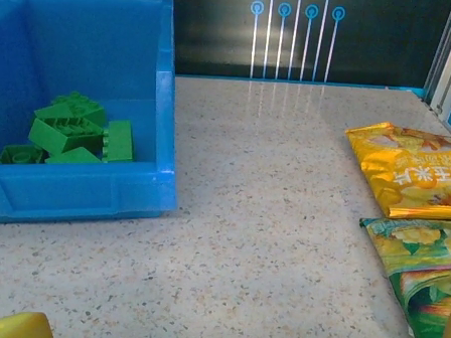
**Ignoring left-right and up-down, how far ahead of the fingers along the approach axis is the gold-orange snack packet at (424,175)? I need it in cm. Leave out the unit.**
24.1

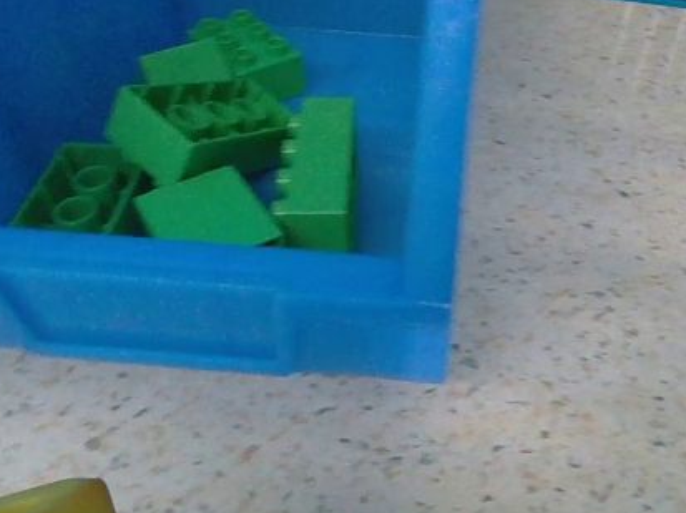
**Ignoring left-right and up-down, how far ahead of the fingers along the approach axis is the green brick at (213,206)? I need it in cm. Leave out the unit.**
11.7

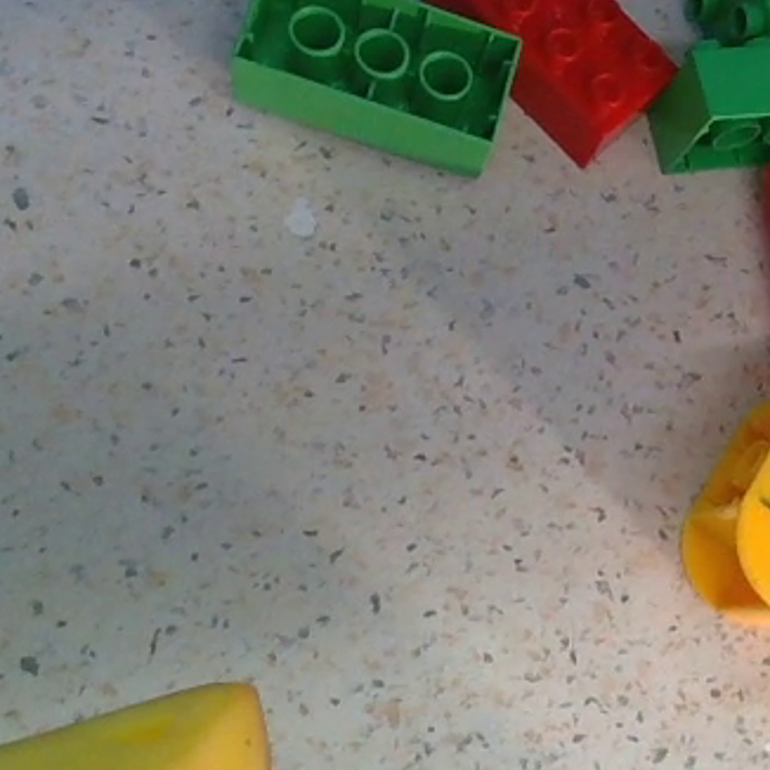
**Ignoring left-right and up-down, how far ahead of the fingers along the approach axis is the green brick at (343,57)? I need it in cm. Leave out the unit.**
16.5

